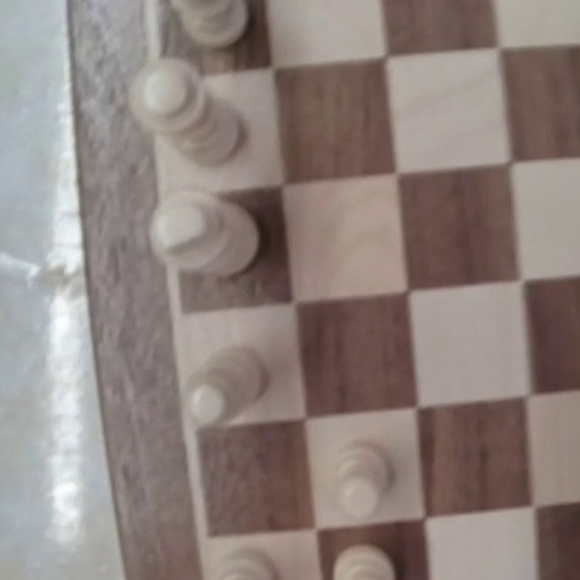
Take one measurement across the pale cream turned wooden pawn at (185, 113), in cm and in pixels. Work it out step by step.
True size ≈ 1.3 cm
Edge pixels: (168, 140), (203, 87)
Size in pixels = sqrt((203 - 168)^2 + (140 - 87)^2) = 64 px
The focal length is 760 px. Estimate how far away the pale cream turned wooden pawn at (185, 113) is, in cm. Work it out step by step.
Distance from the camera = focal length * true size / size in pixels = 760 * 1.3 / 64 = 15.4 cm
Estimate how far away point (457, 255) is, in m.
0.195
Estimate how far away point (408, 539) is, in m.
0.203
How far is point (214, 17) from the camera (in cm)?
17.1
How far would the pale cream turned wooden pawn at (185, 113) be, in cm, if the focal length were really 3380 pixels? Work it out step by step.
Distance from the camera = focal length * true size / size in pixels = 3380 * 1.3 / 64 = 68.7 cm
